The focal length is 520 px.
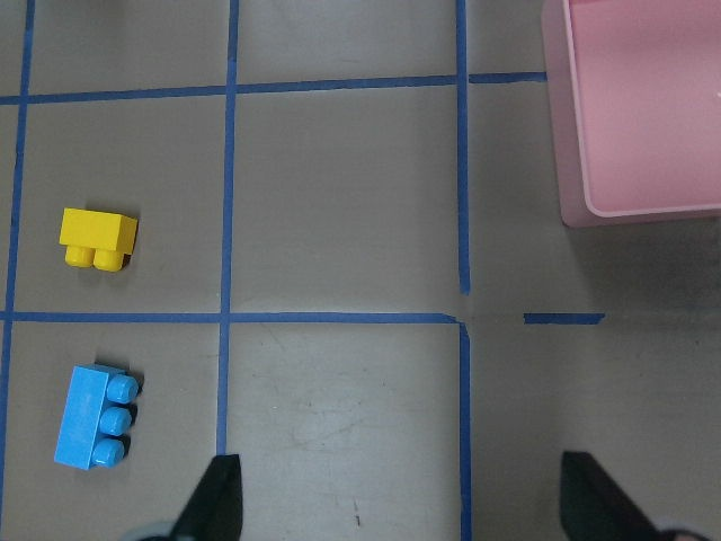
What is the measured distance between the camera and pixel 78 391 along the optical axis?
509 millimetres

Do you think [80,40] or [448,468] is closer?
[448,468]

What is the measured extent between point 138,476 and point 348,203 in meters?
0.348

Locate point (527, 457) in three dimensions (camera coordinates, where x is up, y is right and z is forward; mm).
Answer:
(-172, 153, 487)

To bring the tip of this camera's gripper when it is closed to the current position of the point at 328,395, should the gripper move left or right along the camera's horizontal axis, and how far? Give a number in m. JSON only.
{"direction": "left", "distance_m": 0.047}

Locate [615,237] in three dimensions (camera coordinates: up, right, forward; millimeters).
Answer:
(34, 239, 495)

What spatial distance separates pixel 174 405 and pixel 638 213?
0.458 meters

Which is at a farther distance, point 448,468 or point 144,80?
point 144,80

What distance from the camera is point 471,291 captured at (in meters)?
0.506

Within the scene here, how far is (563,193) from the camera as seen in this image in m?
0.481

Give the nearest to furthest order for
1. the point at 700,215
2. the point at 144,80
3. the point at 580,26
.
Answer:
the point at 700,215 < the point at 580,26 < the point at 144,80

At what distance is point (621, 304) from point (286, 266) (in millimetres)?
324

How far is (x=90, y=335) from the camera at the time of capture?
54.6 centimetres

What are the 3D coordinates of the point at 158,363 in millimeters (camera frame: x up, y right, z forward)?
(-93, -210, 535)

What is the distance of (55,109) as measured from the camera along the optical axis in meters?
0.572

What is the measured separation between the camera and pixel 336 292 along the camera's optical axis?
0.520 meters

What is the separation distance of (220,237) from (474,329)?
0.273m

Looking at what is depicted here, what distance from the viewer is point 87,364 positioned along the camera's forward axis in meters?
0.544

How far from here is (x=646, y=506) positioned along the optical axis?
47.2cm

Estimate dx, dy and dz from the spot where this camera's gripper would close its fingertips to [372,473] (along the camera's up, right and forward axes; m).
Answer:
(-0.136, -0.004, 0.342)

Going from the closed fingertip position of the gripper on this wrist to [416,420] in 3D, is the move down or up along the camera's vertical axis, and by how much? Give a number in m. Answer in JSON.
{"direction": "down", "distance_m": 0.085}

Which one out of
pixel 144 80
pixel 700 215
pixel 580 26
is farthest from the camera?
pixel 144 80

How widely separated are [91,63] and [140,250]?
0.218m

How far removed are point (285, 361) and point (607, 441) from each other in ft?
1.025

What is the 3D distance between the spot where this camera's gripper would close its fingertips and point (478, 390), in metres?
0.355

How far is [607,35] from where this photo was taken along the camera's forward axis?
509 mm

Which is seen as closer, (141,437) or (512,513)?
(512,513)
